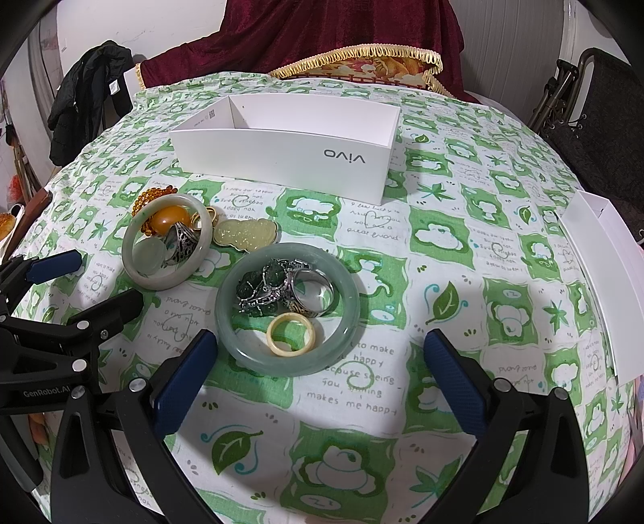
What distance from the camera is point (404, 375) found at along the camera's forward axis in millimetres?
99

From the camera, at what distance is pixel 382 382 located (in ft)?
0.322

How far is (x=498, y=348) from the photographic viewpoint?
102 millimetres

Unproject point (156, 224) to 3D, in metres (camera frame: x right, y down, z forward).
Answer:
(-0.116, -0.028, 0.147)

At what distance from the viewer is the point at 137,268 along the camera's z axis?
0.131 metres

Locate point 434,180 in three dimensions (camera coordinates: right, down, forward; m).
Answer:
(0.097, -0.070, 0.184)

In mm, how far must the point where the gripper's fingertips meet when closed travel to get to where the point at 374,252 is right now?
54

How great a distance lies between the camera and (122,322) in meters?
0.096

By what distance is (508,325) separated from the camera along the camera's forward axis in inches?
4.29

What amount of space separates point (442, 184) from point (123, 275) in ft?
0.836

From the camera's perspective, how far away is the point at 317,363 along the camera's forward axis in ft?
0.323

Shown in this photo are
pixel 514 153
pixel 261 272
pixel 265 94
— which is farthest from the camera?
pixel 514 153

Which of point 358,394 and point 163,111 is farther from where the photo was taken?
point 163,111

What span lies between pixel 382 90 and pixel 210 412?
46.8 centimetres

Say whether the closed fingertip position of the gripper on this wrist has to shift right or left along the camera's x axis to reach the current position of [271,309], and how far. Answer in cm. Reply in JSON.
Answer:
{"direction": "left", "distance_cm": 2.4}

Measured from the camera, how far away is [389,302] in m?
0.123

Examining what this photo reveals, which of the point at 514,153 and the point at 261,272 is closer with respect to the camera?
the point at 261,272

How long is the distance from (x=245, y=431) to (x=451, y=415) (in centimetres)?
9.1

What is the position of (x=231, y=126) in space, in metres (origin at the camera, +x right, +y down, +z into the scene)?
(-0.103, -0.160, 0.243)

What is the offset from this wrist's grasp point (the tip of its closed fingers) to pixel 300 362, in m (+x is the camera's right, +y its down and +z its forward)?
(-0.010, 0.005, -0.031)

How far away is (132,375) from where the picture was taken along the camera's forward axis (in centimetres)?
9.2

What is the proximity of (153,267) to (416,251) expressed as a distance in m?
0.166

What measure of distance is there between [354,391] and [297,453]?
1.45 inches

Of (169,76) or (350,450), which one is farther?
(169,76)

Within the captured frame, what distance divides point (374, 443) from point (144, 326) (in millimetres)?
132

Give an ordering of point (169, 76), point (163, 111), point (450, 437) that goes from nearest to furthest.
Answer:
point (450, 437) → point (163, 111) → point (169, 76)

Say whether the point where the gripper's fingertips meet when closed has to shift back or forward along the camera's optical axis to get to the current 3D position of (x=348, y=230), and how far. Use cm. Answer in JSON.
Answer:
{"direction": "forward", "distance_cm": 2.2}
